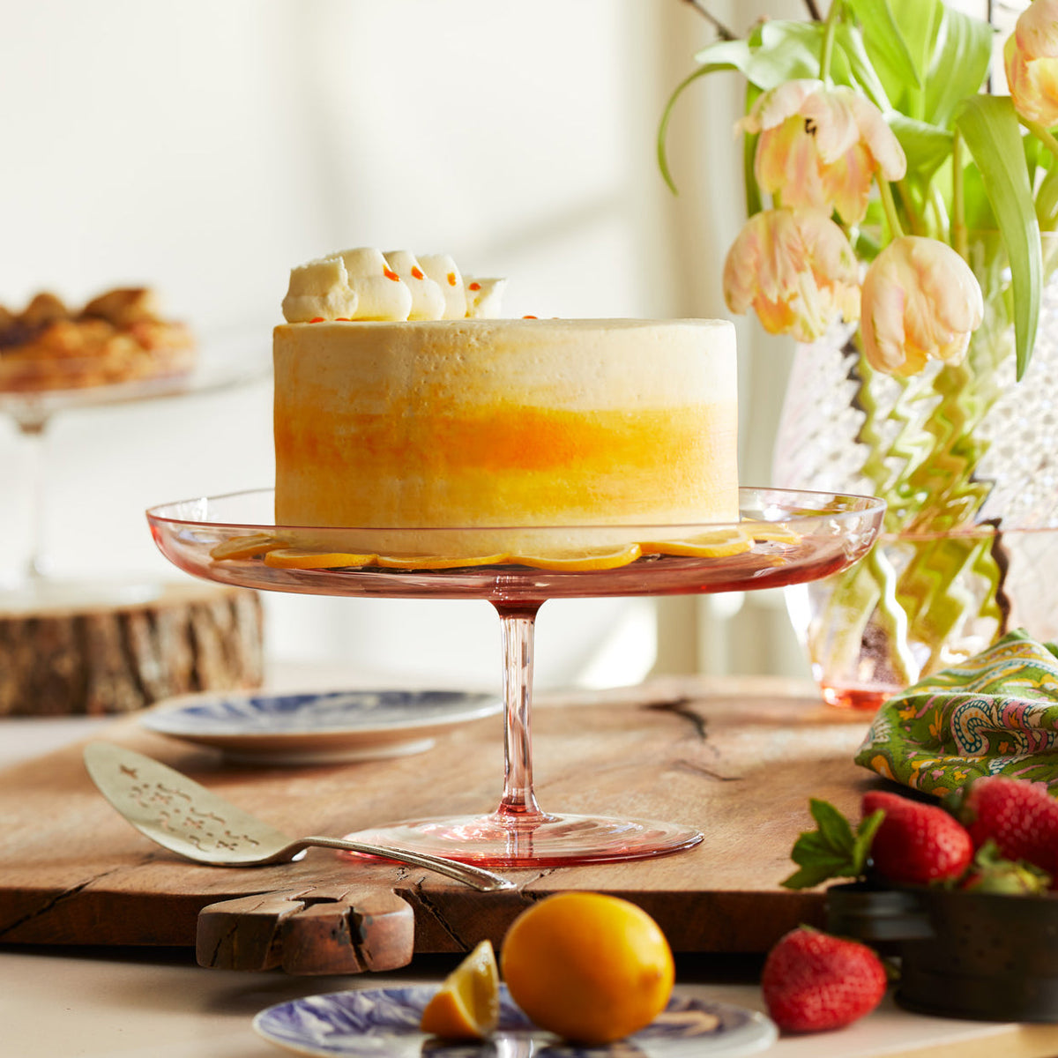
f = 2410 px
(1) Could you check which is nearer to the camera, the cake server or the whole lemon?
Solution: the whole lemon
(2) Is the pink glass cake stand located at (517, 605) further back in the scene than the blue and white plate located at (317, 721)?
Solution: nope
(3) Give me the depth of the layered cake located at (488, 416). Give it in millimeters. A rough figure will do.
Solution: 953 mm
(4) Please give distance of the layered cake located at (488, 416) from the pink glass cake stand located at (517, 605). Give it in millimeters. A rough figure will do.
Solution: 80 mm
